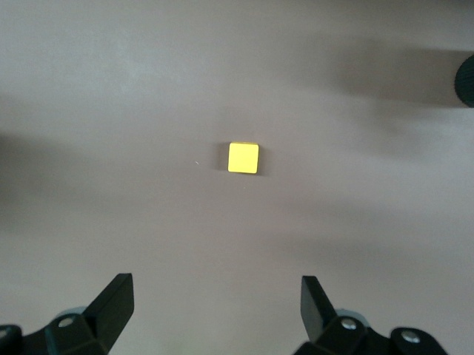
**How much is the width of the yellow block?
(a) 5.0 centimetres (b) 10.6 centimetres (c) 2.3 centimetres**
a

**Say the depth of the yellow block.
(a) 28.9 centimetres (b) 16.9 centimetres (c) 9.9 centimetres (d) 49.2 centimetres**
d

